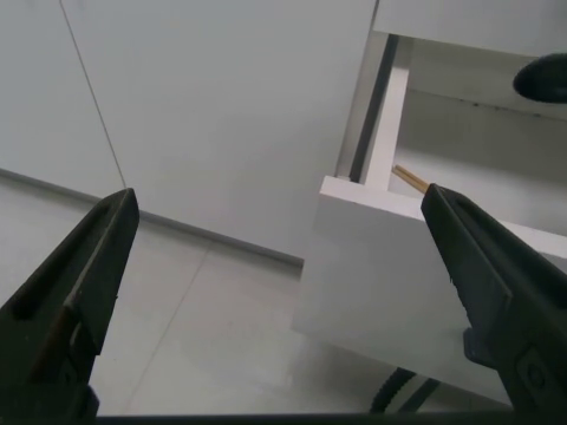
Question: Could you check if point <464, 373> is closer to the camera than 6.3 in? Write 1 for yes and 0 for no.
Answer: 0

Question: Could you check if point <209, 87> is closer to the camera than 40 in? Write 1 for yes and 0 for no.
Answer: 1

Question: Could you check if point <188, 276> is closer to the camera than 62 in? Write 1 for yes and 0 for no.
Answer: 1

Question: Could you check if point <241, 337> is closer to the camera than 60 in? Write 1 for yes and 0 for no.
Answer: 1

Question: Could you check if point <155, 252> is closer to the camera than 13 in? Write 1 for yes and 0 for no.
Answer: 0

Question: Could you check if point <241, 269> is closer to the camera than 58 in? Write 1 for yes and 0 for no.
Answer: 1

